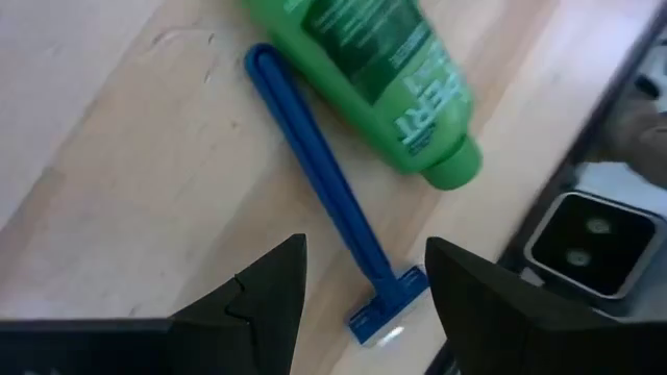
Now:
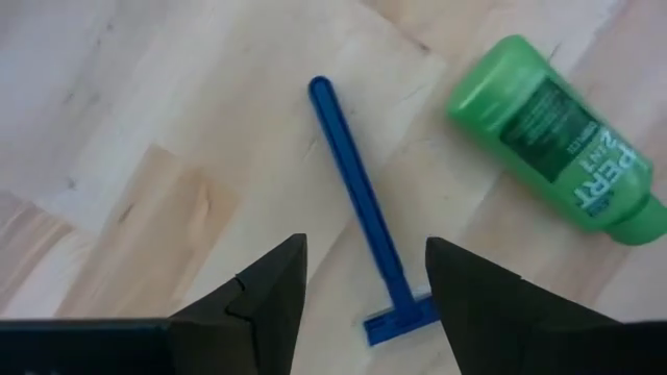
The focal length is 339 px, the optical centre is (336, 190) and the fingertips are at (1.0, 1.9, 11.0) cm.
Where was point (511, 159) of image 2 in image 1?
[319, 62]
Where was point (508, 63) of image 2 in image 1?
out of view
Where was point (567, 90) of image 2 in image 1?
out of view
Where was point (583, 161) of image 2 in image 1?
[408, 80]
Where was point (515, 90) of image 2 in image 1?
out of view
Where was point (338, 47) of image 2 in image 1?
out of view
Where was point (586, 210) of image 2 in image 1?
[407, 147]
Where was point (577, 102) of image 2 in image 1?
out of view
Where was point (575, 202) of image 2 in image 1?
[397, 135]
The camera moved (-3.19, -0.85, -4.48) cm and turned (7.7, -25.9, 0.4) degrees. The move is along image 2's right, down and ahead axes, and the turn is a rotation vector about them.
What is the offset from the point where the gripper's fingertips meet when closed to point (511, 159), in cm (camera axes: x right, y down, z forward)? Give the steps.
Same point in image 1: (319, 62)
Lens distortion: small
With the camera's turn undone = (319, 62) rotated by (-7.7, 25.9, -0.4) degrees = (477, 104)
Shift in y = 104 - 159 = -55 px
Pixels from centre = 104 - 190 = -86 px
Depth = (focal length * move down - pixels from centre * move ahead) / shift = (339 * (-0.85) - (-86) * (-4.48)) / (-55) = (-288.15 - 385.28) / (-55) = -673.43 / (-55) = 12.2 cm
Right of the camera = (x - centre x) * depth / focal length = (511 - 336) * 12.2 / 339 = 6.3 cm
Down from the camera = (y - centre y) * depth / focal length = (159 - 190) * 12.2 / 339 = -1.1 cm
Offset = (right, down, depth) - fingertips = (6.3, -1.1, 12.2) - (1.0, 1.9, 11.0) = (5.3, -3.0, 1.2) cm
Would the fingertips close on that exact spot? no
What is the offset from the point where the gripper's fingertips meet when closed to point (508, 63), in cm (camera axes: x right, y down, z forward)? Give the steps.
Same point in image 1: out of view, so can't triangulate
Depth by eye: about 11.8 cm
Right of the camera = (x - centre x) * depth / focal length = (508 - 336) * 11.8 / 339 = 6.0 cm
Down from the camera = (y - centre y) * depth / focal length = (63 - 190) * 11.8 / 339 = -4.4 cm
Offset = (right, down, depth) - fingertips = (6.0, -4.4, 11.8) - (1.0, 1.9, 11.0) = (5.0, -6.3, 0.8) cm
Would the fingertips close on that exact spot? no
